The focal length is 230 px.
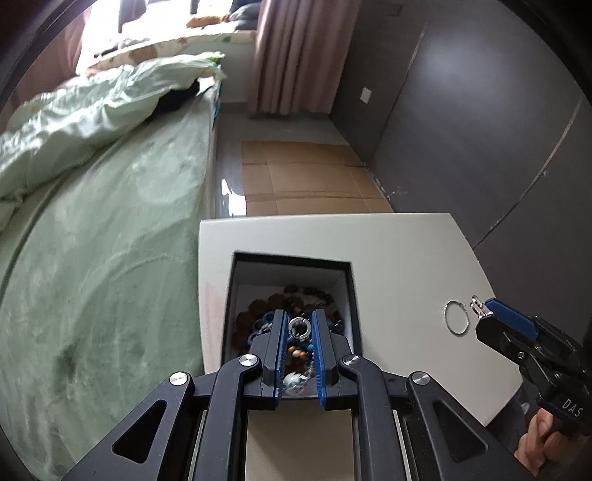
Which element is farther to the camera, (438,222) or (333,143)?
(333,143)

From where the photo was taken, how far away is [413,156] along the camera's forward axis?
80.7 cm

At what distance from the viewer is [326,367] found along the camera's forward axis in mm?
75

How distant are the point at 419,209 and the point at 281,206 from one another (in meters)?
0.57

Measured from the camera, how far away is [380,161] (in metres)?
1.03

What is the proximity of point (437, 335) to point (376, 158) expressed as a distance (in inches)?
41.58

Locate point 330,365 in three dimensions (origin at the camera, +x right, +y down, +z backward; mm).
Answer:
(12, 39, -76)

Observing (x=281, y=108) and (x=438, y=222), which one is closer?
(x=438, y=222)

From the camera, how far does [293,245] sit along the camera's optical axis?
26.3 centimetres

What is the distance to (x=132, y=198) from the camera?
0.26m

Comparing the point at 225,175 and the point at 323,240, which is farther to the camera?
the point at 225,175

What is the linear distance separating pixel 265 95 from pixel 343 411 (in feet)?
5.05

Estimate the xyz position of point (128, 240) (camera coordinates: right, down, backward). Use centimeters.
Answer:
(-20.7, -2.1, -22.3)

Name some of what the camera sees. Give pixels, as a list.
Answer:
- open black jewelry box [237,292]
- small silver ring [299,328]
- dark wall [481,130]

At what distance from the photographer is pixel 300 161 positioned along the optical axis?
1.09 metres

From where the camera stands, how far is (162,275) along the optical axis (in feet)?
0.70

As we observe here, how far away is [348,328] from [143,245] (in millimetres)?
240

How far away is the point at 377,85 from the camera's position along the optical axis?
88.5 centimetres
